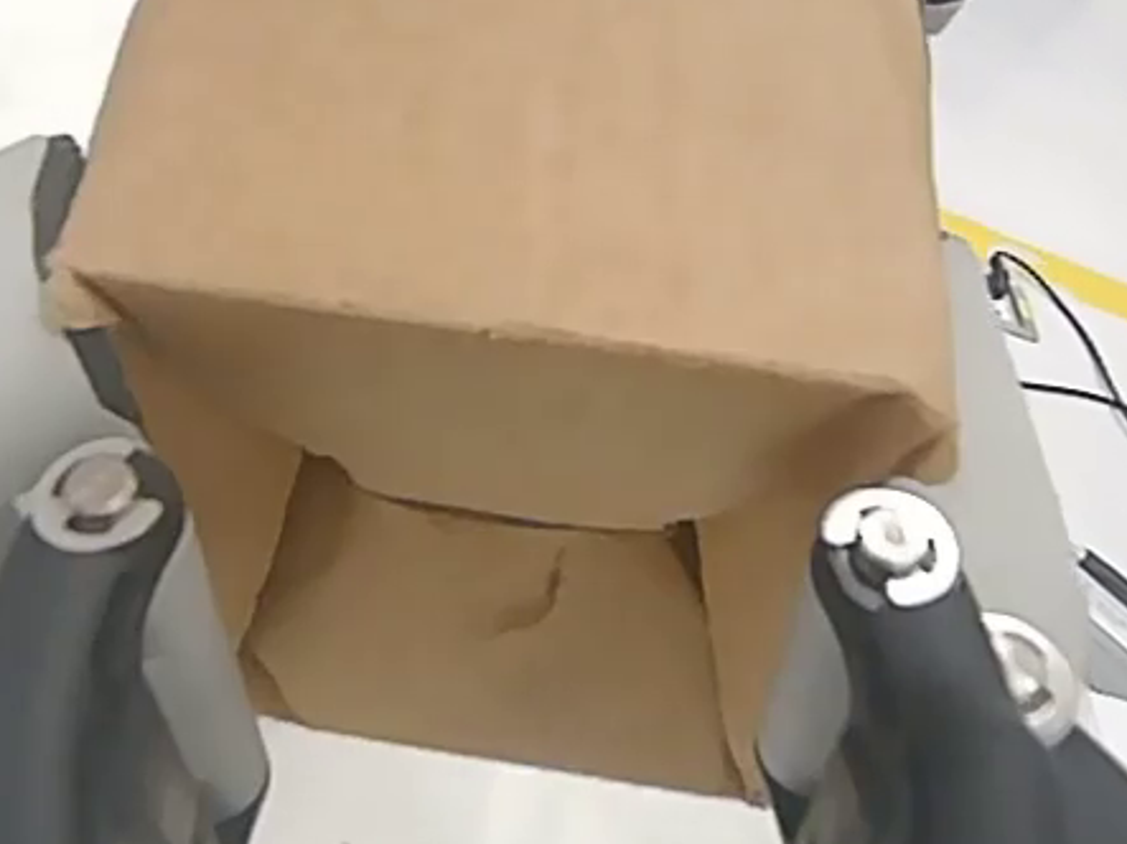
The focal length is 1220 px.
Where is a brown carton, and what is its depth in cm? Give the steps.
Pixel: (507, 250)
Edges: (93, 155), (949, 410)
Size in the image = √((949 − 93)² + (410 − 155)²) = 893 px
Actual size ≈ 7.8 cm
Distance = focal length × actual size ÷ size in the image = 1220 × 7.8 ÷ 893 = 10.7 cm
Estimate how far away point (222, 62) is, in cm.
11.7
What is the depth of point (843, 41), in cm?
12.1
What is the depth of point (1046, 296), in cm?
186.0
